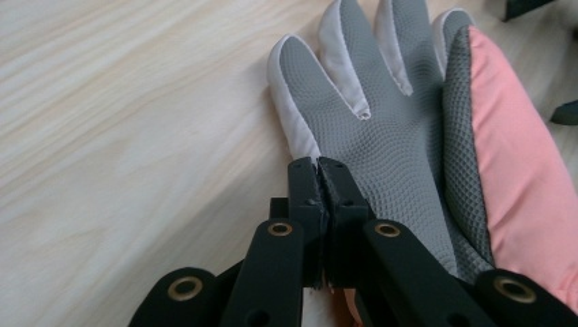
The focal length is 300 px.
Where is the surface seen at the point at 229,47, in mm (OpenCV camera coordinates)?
(-29, -59, 149)

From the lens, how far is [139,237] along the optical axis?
0.368ft

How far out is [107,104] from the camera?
0.415 feet

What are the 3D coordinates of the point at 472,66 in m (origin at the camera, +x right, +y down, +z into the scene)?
(0.081, -0.043, 0.129)

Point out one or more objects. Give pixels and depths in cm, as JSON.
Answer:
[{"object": "glove", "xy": [409, 136], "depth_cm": 12.1}]

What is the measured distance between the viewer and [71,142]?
0.389 feet

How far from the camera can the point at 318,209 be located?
7.8cm

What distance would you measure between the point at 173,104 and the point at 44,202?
62 millimetres

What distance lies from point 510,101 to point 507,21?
121 millimetres

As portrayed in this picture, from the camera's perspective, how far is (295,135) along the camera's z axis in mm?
113

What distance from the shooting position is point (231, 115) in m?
0.136

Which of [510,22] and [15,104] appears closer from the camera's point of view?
[15,104]

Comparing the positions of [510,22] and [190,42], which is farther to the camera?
[510,22]

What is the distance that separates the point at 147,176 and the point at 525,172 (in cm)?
14.9

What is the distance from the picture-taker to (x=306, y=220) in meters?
0.078

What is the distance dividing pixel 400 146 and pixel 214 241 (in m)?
0.082

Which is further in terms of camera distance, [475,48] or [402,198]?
[475,48]

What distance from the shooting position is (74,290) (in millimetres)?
102
